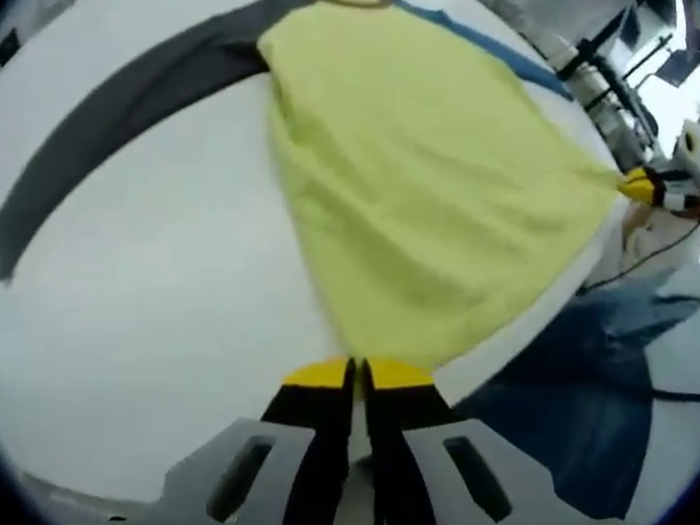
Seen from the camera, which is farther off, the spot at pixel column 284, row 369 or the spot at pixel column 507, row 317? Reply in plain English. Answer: Given the spot at pixel column 284, row 369 and the spot at pixel column 507, row 317, the farther one from the lens is the spot at pixel column 507, row 317.
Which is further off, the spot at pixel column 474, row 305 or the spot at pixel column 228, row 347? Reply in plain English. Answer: Of the spot at pixel column 474, row 305 and the spot at pixel column 228, row 347, the camera is farther from the spot at pixel column 474, row 305.
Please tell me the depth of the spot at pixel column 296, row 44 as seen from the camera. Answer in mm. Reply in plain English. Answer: Measured from the camera, the spot at pixel column 296, row 44 is 163 millimetres away.
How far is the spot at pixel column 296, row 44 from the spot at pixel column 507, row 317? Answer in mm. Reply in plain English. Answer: The spot at pixel column 507, row 317 lies at a distance from the spot at pixel column 296, row 44 of about 264 millimetres.
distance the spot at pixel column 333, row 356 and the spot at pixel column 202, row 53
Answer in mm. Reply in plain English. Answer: The spot at pixel column 202, row 53 lies at a distance from the spot at pixel column 333, row 356 of about 256 millimetres.
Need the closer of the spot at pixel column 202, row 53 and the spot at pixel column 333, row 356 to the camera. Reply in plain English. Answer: From the camera's viewpoint, the closer of the spot at pixel column 202, row 53 and the spot at pixel column 333, row 356 is the spot at pixel column 333, row 356.
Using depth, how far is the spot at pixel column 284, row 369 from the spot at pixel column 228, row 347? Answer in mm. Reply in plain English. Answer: In the real scene, the spot at pixel column 284, row 369 and the spot at pixel column 228, row 347 are separated by 29 millimetres, point to point.
